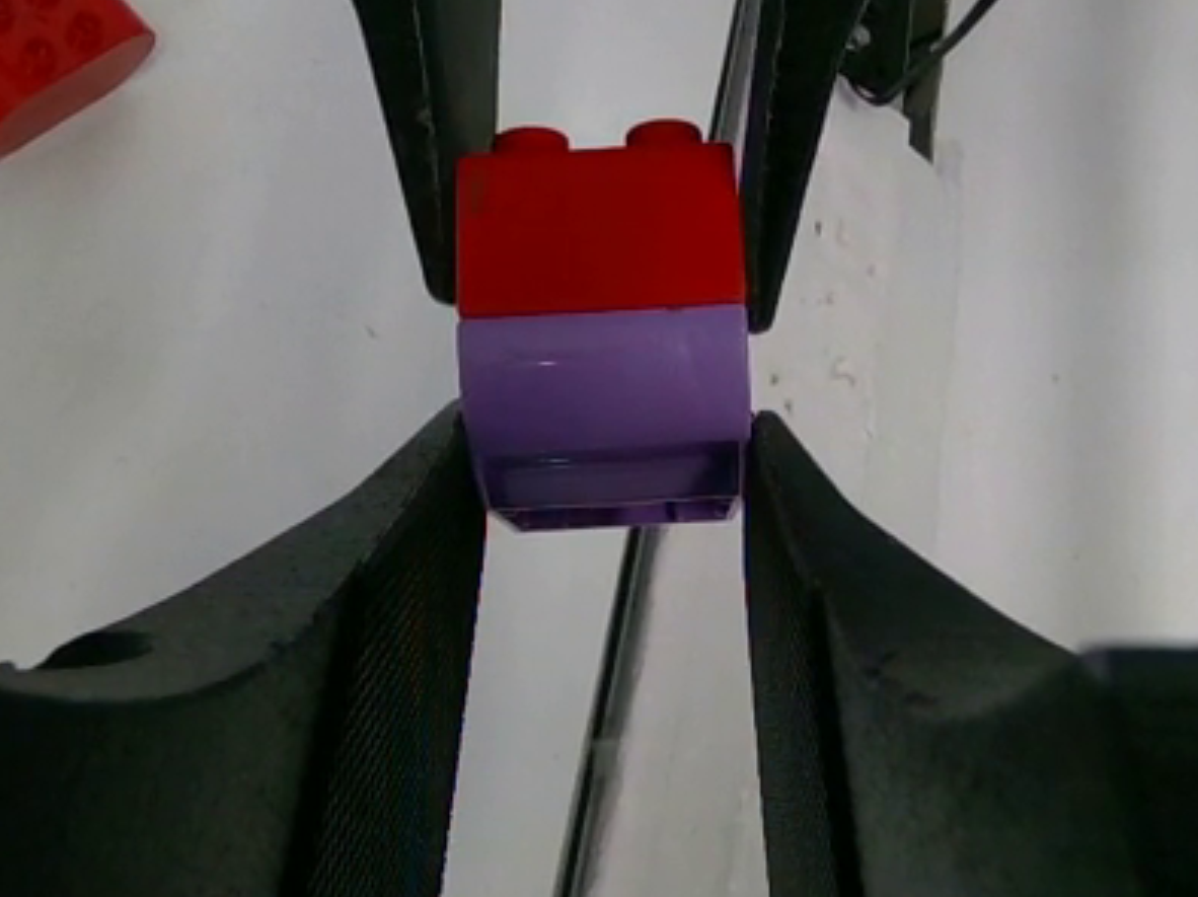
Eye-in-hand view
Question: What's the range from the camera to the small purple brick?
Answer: 0.129 m

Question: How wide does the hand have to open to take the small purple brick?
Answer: 0.031 m

